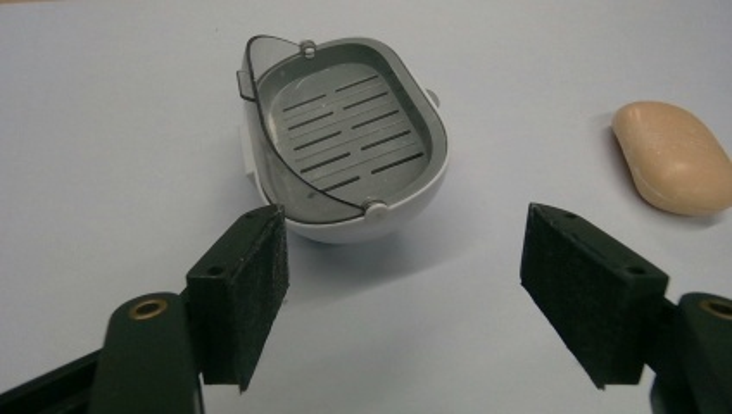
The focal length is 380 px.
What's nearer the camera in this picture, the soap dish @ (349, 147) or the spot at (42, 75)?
It's the soap dish @ (349, 147).
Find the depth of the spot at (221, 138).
The camera is 9.2 inches from the spot at (221, 138).
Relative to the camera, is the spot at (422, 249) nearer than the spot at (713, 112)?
Yep
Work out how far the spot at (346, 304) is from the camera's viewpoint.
I'd estimate 6.8 inches.
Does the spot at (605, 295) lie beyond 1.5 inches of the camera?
Yep
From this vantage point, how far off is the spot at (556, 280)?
It's 3.4 inches away.
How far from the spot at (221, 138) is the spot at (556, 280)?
Close to 8.2 inches.
